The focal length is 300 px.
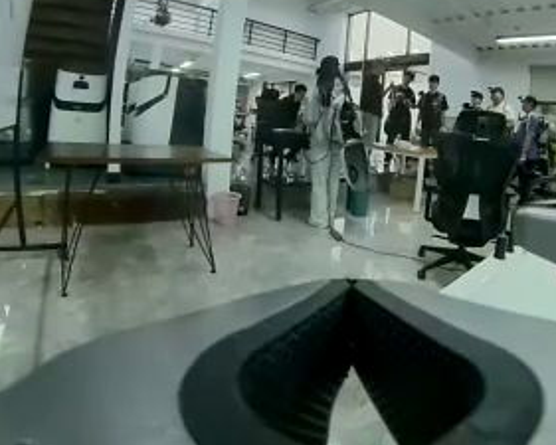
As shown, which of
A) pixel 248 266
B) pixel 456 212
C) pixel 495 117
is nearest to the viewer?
pixel 495 117

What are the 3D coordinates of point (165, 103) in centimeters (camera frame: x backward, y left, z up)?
(-282.3, 116.5, 111.2)

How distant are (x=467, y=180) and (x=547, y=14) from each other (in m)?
3.499

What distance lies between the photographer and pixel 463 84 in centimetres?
427.0

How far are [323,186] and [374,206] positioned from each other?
1186 mm

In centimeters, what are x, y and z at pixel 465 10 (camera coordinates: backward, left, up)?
(-293.4, -261.6, 290.8)

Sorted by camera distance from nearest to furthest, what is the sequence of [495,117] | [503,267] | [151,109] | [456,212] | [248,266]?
[503,267] → [495,117] → [456,212] → [248,266] → [151,109]

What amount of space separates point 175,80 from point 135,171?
3.248 feet

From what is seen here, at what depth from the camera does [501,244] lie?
3.027ft

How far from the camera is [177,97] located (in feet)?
9.336

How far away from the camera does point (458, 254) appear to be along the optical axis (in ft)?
6.406

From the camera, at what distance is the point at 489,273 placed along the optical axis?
0.867 metres

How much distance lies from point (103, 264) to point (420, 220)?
9.776 ft

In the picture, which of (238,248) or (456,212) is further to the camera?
(238,248)

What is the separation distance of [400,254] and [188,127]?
2356 millimetres

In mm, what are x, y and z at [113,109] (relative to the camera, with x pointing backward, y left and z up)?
(-2635, 1598, 962)

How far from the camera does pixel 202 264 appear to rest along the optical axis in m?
2.131

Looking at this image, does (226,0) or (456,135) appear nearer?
(456,135)

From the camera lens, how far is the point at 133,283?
1817 millimetres

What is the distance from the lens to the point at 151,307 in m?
1.638

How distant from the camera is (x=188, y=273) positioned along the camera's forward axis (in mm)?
2003

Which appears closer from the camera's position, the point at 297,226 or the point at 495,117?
the point at 495,117

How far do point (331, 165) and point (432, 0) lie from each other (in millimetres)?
2952
